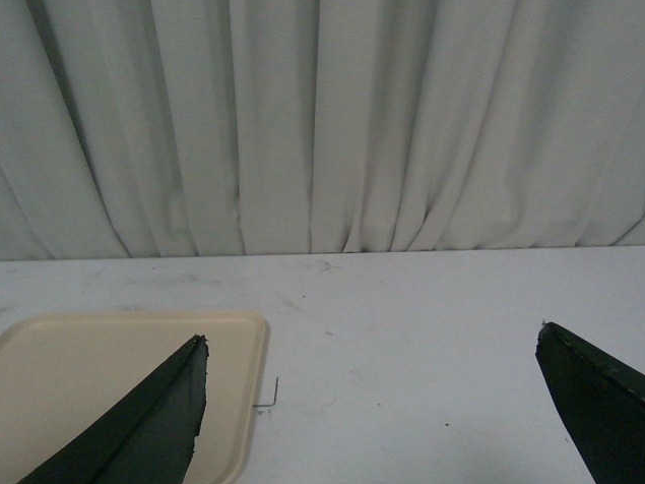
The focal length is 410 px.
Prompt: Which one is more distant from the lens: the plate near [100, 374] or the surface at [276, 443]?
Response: The plate near [100, 374], I'd say.

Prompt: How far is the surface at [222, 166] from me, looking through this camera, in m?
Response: 0.519 m from the camera.

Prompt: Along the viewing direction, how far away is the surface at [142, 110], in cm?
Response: It's roughly 47.3 cm from the lens.

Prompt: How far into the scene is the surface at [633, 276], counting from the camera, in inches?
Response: 22.3 in.

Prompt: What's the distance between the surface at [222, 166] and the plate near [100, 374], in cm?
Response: It comes to 27.7 cm.

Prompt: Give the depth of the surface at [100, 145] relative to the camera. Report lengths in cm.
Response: The depth is 51.1 cm.

